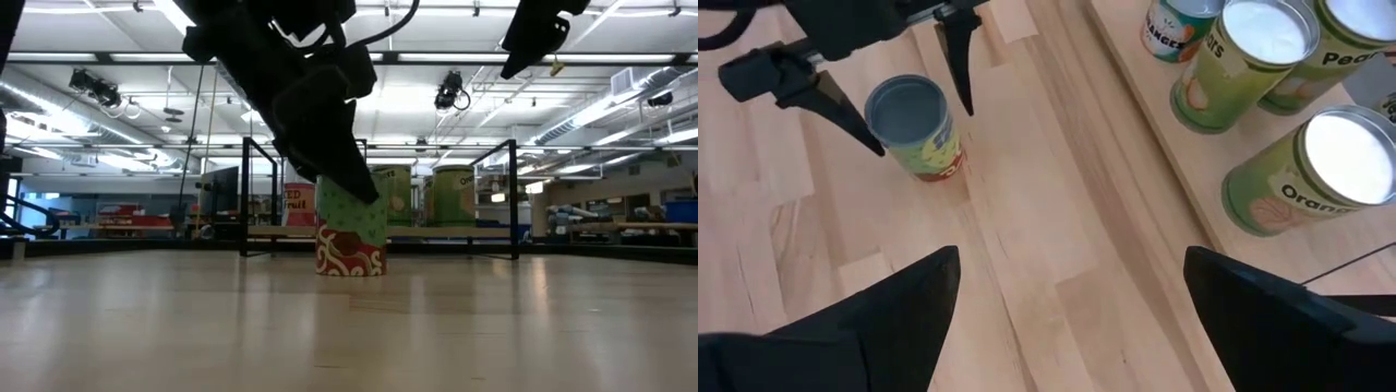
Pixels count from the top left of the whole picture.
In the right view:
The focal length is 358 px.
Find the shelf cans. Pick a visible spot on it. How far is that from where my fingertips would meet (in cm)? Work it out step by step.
Where the fingertips would meet: pixel (1079, 259), depth ≈ 10.9 cm
Shelf cans: pixel (1265, 45), depth ≈ 24.0 cm
Ahead = object depth - fingertip depth = 24.0 - 10.9 = 13.1 cm
Right of the fingertips ≈ 13.9 cm
Down from the fingertips ≈ -12.4 cm
Distance = √(ahead² + right² + down²) = √(13.1² + 13.9² + (-12.4)²) = 22.8 cm
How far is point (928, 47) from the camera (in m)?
0.40
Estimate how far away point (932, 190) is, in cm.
34.9
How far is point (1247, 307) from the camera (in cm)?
8.0
